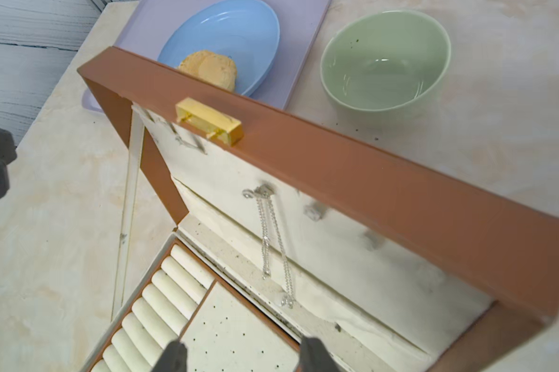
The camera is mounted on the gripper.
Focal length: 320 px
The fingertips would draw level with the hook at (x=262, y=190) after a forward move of 0.078 metres.
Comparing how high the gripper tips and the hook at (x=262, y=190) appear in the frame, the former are lower.
